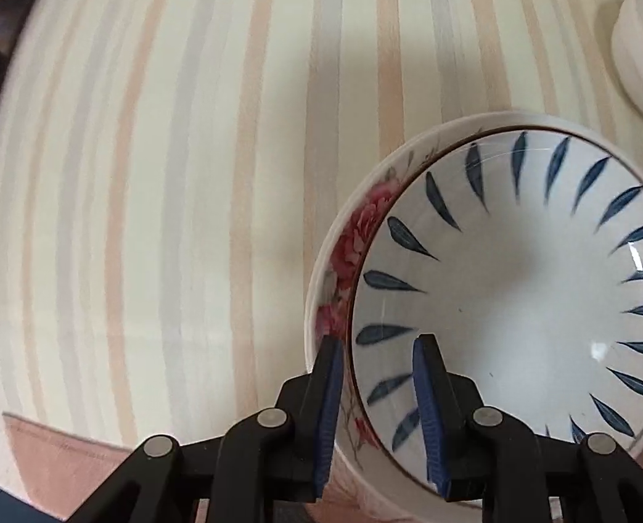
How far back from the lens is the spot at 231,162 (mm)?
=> ~212 millimetres.
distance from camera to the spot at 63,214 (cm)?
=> ~21.9 centimetres.
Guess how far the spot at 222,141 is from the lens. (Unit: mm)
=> ~213 millimetres.
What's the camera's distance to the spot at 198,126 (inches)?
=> ~8.5 inches.
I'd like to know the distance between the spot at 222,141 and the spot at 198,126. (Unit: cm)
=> ~2.1 centimetres.
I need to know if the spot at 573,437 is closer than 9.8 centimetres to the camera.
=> No.
